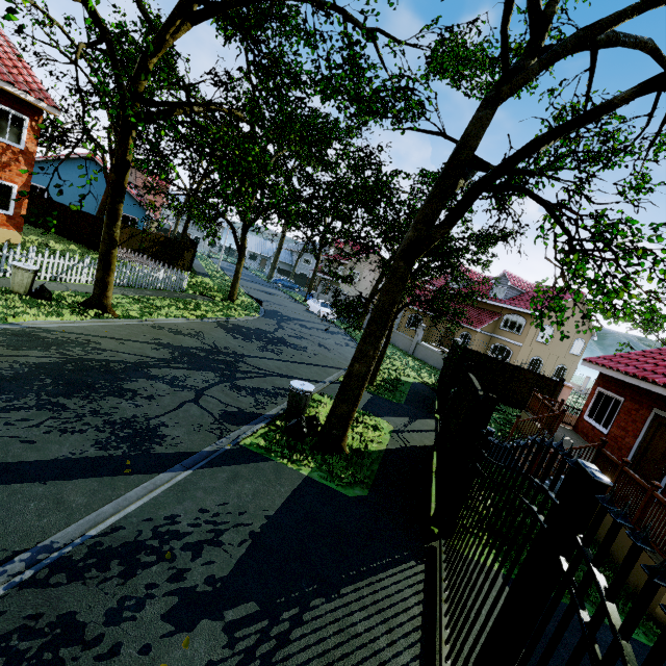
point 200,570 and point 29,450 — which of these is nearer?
point 200,570

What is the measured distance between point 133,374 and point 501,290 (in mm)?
32584

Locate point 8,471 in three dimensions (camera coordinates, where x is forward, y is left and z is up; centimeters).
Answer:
(445, 433, -186)

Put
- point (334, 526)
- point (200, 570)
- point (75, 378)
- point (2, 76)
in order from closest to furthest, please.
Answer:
point (200, 570) → point (334, 526) → point (75, 378) → point (2, 76)

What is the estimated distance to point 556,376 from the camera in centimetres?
3319

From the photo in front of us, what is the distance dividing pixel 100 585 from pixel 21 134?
20.0 meters

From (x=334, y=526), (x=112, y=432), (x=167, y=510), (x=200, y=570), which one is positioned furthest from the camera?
(x=112, y=432)

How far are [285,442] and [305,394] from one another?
1389mm

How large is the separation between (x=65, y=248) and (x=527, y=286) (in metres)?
37.6

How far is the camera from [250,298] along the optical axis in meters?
27.5

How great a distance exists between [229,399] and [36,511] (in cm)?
470

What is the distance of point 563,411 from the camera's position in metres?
11.2

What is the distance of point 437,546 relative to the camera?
5.62 m

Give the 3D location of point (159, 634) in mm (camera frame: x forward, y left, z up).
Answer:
(3195, 1663, -2891)

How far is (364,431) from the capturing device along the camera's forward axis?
30.4ft

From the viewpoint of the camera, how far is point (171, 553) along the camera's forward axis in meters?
4.05

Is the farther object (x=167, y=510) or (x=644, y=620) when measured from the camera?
(x=644, y=620)

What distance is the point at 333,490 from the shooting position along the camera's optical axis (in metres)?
6.20

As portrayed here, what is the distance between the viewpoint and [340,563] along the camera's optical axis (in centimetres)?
464

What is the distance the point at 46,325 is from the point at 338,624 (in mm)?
10463

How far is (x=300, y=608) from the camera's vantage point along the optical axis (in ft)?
12.6

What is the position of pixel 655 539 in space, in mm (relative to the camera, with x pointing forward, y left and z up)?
(6016, -5818, -3732)
